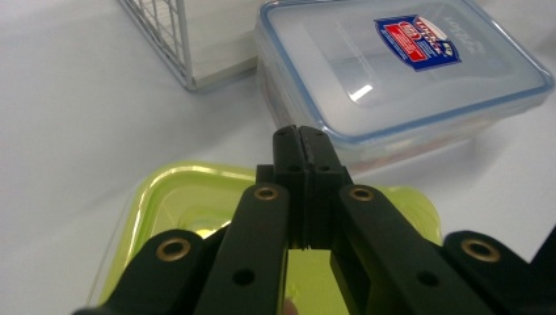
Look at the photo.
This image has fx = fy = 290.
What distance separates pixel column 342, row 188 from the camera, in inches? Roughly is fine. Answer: 3
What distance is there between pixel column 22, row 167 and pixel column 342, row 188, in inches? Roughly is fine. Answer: 8
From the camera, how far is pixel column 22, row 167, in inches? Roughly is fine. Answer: 7
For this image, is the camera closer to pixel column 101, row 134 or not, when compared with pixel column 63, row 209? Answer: no
